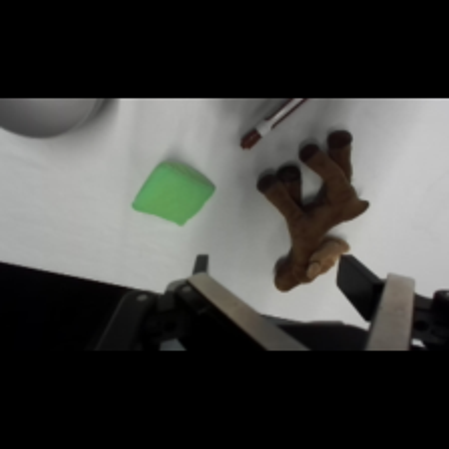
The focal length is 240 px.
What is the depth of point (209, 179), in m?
0.363
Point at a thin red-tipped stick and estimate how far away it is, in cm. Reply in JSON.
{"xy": [271, 123], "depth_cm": 31.8}
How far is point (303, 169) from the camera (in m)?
0.355
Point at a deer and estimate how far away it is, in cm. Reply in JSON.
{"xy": [313, 215], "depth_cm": 33.8}
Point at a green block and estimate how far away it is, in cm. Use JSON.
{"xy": [175, 193], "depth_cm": 32.7}
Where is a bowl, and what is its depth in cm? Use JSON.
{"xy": [51, 115], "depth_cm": 32.0}
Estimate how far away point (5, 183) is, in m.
0.371
